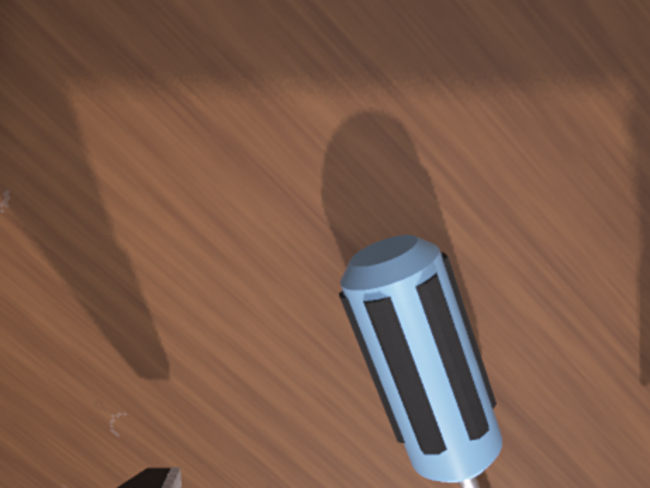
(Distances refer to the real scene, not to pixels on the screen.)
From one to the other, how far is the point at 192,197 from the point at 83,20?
35 mm

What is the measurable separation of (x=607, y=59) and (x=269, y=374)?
0.088 metres

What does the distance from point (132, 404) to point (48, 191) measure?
0.157 ft

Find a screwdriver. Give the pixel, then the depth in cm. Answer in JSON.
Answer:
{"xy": [428, 373], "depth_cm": 10.7}

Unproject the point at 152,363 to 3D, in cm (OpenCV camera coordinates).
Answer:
(-3.6, 2.5, 13.1)

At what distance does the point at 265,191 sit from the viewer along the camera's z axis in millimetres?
119

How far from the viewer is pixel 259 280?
12.4cm

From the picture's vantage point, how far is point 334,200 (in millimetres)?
119

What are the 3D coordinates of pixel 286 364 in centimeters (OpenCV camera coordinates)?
(-0.8, 2.5, 12.9)

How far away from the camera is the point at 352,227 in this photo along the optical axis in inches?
4.73

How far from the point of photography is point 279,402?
13.2 cm

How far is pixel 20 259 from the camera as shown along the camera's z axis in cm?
12.5

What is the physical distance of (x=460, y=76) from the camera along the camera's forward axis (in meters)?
0.111

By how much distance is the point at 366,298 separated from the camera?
10.5 centimetres
